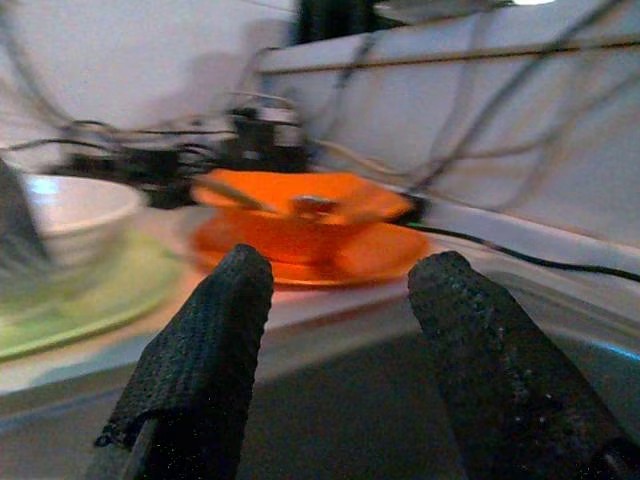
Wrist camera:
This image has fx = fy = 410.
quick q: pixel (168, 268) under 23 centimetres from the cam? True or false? false
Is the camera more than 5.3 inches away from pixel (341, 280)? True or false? true
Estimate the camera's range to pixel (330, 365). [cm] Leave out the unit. 23.9
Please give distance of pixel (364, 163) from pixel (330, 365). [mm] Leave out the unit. 384
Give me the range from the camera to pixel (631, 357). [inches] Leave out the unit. 10.2
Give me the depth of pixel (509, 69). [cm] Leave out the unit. 38.6
